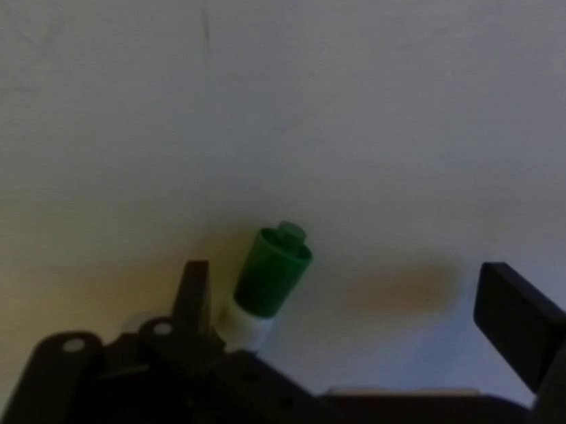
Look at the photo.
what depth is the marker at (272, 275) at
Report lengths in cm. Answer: Somewhere near 15.2cm.
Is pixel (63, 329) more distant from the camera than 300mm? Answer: no
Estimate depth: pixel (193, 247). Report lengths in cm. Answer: Approximately 16.2cm.
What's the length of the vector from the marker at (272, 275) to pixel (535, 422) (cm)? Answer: Looks like 8.4cm.
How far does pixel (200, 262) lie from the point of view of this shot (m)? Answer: 0.150m.
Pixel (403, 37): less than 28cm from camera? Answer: yes
